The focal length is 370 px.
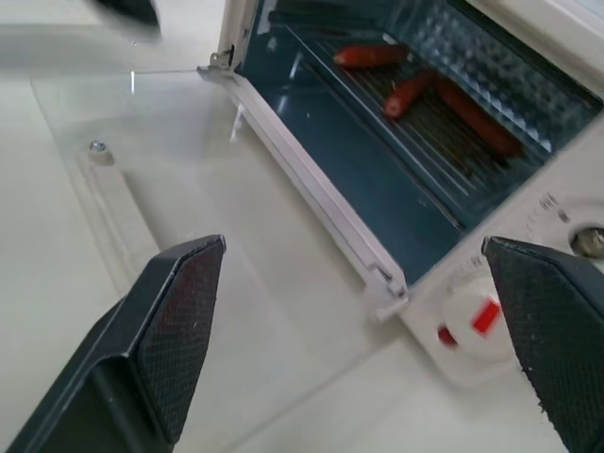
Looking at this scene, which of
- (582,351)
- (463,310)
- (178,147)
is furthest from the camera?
(178,147)

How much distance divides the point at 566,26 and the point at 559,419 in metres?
0.148

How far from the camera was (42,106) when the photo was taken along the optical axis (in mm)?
282

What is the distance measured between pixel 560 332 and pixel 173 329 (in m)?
0.074

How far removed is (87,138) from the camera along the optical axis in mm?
275

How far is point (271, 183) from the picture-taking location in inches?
12.10

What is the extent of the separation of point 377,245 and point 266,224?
84 millimetres

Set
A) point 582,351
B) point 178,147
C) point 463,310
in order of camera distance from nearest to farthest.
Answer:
point 582,351
point 463,310
point 178,147

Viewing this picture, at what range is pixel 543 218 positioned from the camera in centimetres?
16.3

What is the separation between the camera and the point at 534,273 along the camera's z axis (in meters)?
0.080

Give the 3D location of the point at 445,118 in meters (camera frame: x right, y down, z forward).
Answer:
(0.137, -0.100, 0.343)

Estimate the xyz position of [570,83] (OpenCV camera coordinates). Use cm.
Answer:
(12.1, -6.3, 16.3)

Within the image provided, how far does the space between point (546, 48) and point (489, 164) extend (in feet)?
0.582

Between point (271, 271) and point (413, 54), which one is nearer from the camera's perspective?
point (271, 271)

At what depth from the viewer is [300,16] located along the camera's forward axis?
0.319m

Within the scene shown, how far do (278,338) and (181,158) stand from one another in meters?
0.162

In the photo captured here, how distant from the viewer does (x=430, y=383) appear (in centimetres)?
23.6

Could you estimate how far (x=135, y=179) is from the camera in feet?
0.867

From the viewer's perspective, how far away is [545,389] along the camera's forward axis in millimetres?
76

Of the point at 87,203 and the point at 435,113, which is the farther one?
the point at 435,113

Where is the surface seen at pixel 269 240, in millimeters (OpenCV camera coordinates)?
(-20, 10, 270)

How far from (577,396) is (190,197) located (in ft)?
0.812

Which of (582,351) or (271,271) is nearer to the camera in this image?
(582,351)
